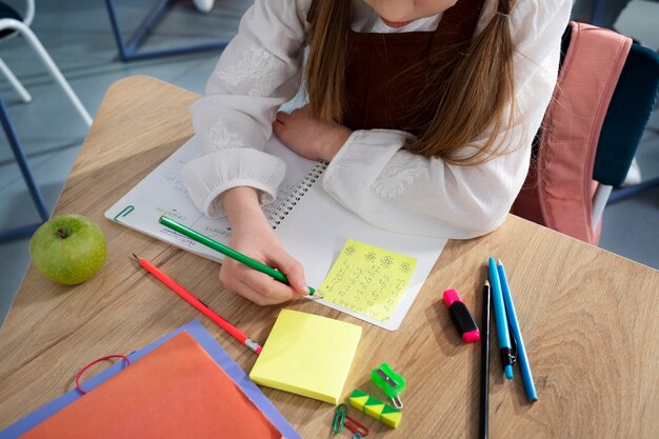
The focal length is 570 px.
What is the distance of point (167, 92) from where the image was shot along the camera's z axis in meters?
1.08

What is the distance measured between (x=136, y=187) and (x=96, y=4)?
91.5 inches

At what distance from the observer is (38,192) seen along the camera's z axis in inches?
68.9

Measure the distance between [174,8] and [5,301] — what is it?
173cm

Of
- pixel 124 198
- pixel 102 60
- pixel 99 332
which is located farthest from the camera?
pixel 102 60

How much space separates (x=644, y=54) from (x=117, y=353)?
0.89 metres

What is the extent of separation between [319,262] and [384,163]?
188mm

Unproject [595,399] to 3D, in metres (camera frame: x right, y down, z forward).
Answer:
(0.29, 0.20, 0.63)

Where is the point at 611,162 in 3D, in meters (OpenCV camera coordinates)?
(0.50, -0.10, 1.03)

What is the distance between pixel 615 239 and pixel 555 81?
3.74ft

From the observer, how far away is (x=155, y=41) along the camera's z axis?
8.52ft

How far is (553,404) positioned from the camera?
631mm

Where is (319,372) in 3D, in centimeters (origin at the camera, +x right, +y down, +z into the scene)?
(-1, 17, 65)

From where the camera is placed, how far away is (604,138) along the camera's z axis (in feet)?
3.31

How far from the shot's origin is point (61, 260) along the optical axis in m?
0.72

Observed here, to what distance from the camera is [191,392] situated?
2.05ft

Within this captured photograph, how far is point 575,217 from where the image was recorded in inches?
41.3

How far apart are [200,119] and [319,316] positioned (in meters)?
0.40

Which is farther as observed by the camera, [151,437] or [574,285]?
[574,285]

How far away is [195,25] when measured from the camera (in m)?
2.70

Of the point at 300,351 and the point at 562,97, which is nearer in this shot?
the point at 300,351

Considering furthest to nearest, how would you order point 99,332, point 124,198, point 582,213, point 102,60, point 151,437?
point 102,60, point 582,213, point 124,198, point 99,332, point 151,437
